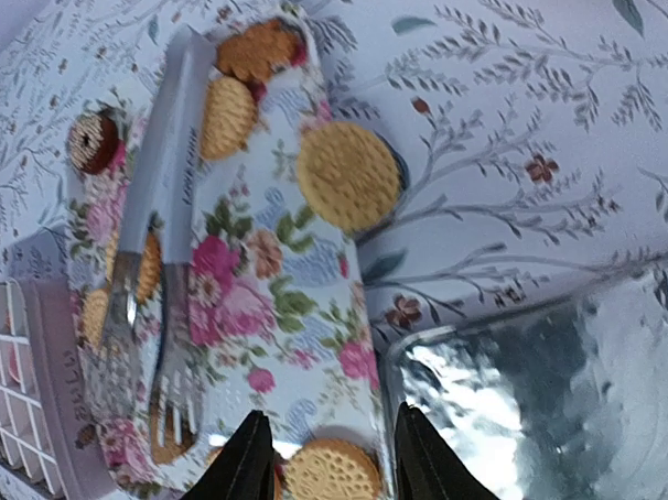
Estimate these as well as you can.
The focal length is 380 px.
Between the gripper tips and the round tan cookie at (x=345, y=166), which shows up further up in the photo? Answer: the round tan cookie at (x=345, y=166)
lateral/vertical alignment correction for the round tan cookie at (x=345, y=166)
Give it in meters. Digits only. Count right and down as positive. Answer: 0.006, -0.047
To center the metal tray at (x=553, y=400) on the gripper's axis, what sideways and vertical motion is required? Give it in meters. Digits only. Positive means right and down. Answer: 0.101, 0.040
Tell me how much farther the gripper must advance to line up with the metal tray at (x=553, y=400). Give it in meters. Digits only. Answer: 0.030
